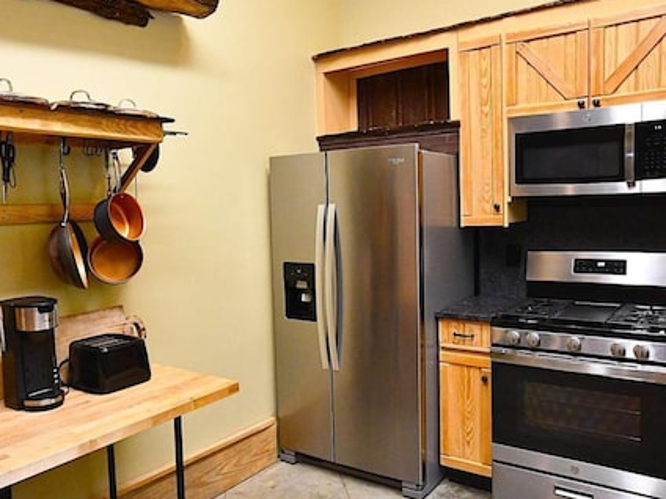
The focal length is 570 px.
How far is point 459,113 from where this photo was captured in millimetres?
2884

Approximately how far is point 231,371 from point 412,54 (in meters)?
1.94

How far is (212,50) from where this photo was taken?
9.23ft

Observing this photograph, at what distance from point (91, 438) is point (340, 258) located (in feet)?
5.07

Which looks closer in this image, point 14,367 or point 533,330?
point 14,367

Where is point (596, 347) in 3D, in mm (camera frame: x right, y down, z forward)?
(1090, 406, 2369)

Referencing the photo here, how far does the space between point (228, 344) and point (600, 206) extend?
2014mm

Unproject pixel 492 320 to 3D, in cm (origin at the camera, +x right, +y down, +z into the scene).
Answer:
(74, 33, 264)

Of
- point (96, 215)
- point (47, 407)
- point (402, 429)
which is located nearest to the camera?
point (47, 407)

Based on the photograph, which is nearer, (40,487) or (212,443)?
(40,487)

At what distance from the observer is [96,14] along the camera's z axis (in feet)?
7.57

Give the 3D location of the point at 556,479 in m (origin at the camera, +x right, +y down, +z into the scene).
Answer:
(0.98, 1.00, 2.50)

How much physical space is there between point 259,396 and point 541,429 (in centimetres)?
146

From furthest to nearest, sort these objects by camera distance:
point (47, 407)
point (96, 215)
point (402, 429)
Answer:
point (402, 429) → point (96, 215) → point (47, 407)

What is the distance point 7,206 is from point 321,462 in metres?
2.05

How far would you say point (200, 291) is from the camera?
109 inches

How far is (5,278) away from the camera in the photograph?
2041 mm

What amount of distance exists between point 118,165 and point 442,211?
1.53 meters

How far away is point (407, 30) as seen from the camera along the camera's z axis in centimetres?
351

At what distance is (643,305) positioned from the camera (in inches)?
107

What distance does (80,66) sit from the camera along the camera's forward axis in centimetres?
226

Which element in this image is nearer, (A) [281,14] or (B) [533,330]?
(B) [533,330]

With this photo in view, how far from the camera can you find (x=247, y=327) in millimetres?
3040
